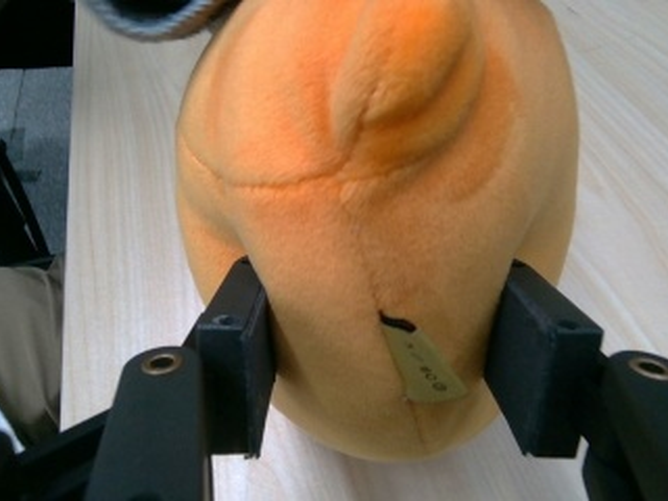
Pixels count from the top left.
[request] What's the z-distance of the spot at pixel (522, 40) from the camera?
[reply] 7.6 cm
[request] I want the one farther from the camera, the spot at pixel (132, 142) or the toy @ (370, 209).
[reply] the spot at pixel (132, 142)
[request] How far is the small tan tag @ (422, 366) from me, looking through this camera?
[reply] 8.1 cm
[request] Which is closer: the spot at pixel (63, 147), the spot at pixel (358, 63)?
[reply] the spot at pixel (358, 63)
